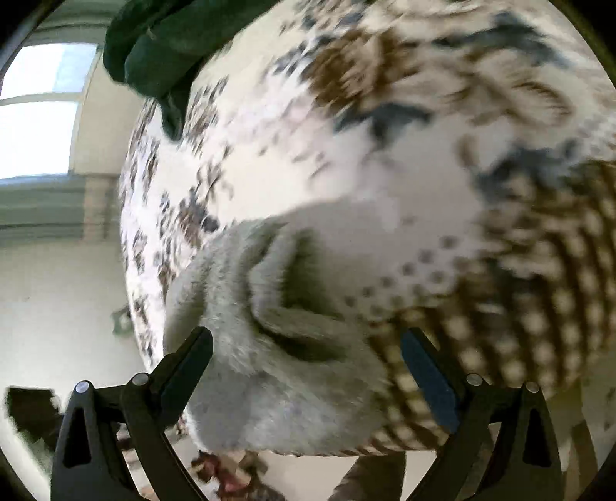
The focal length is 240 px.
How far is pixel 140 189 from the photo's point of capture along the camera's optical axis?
0.879 m

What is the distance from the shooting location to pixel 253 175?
34.3 centimetres

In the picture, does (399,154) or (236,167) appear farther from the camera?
(236,167)

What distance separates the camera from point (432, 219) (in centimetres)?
18.6

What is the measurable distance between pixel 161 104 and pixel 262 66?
19.70 inches

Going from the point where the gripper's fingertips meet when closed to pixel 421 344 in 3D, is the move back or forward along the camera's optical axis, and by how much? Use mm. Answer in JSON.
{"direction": "back", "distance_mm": 37}

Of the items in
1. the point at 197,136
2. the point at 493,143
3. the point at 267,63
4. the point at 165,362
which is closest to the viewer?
the point at 165,362

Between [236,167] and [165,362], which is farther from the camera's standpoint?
[236,167]

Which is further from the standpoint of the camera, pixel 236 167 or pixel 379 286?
pixel 236 167

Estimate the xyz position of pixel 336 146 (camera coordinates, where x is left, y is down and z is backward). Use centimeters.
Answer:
(-3.4, -13.0, -24.7)

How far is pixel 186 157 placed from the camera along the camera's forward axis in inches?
20.64

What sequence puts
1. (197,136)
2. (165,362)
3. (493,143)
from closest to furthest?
(165,362) → (493,143) → (197,136)

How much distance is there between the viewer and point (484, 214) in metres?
0.156

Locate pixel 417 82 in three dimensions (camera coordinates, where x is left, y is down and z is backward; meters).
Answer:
(-0.118, -0.190, -0.180)

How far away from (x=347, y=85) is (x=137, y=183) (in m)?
1.192

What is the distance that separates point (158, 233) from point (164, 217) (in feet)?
0.279

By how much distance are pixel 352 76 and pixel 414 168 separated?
0.155 meters

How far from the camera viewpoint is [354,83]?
0.744 ft

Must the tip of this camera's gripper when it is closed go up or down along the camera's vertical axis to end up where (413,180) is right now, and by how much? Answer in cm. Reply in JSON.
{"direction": "up", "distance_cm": 11.0}

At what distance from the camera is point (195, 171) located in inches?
18.95

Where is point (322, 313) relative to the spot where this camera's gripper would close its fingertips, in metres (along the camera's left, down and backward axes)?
(-0.016, 0.024, -0.134)

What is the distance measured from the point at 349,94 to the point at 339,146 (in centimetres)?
7.4

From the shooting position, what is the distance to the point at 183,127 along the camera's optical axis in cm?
56.2

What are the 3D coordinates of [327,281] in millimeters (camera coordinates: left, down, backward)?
(-22, 23, -260)

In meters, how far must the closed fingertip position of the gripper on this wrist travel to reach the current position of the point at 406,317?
0.120

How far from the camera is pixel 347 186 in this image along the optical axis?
0.792 ft

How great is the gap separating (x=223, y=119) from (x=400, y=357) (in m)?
0.519
